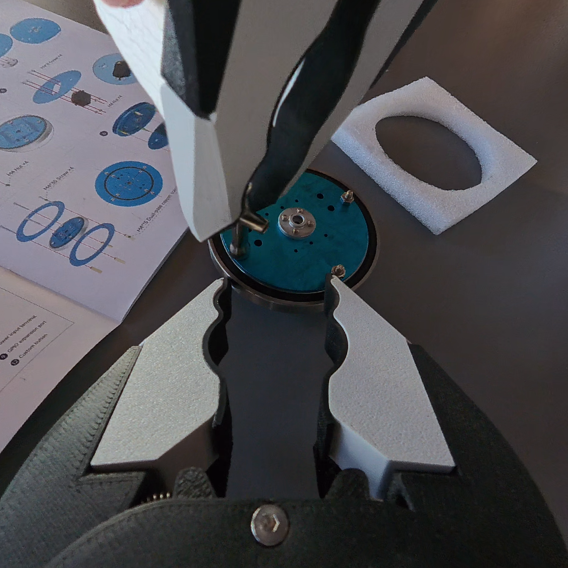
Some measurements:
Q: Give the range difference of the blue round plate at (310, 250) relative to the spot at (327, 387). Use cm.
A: 8.7
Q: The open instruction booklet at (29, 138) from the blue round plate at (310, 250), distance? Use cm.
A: 20.0
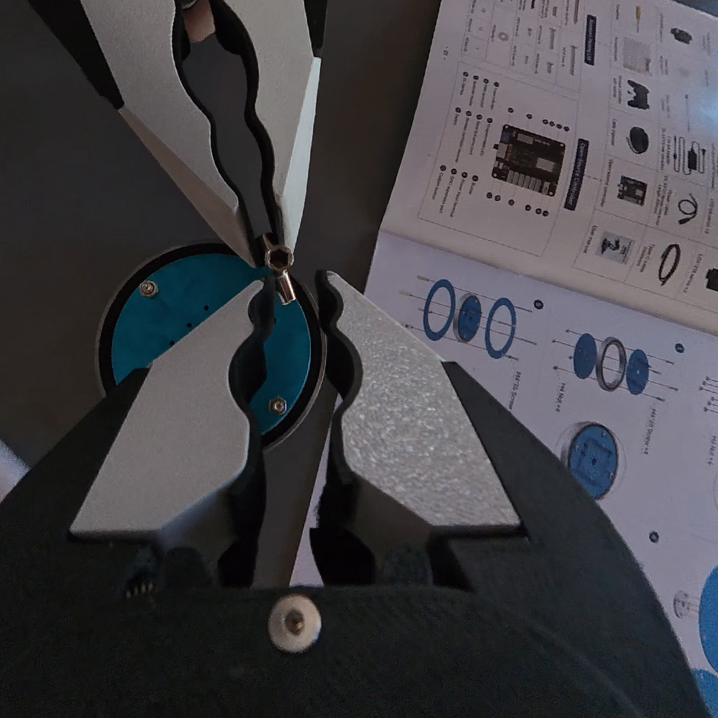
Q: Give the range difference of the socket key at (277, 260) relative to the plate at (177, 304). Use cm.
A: -2.3
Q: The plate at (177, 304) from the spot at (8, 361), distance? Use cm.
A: 8.3
